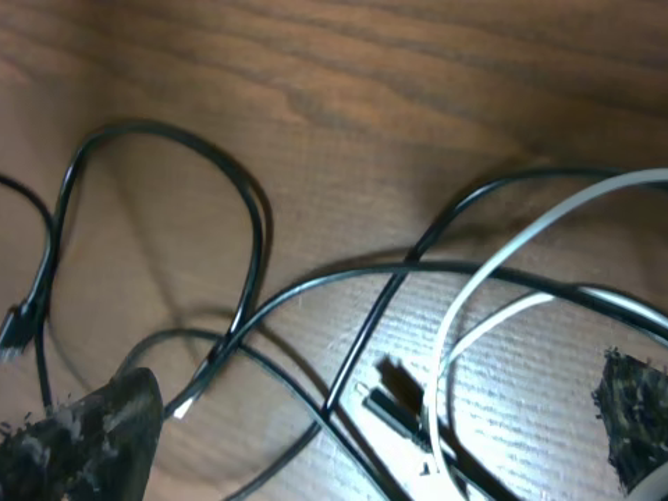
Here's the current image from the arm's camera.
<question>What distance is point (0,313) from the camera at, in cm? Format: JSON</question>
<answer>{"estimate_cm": 28.8}</answer>
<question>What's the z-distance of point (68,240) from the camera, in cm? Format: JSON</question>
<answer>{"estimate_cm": 25.6}</answer>
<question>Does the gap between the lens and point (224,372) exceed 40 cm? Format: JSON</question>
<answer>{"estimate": false}</answer>
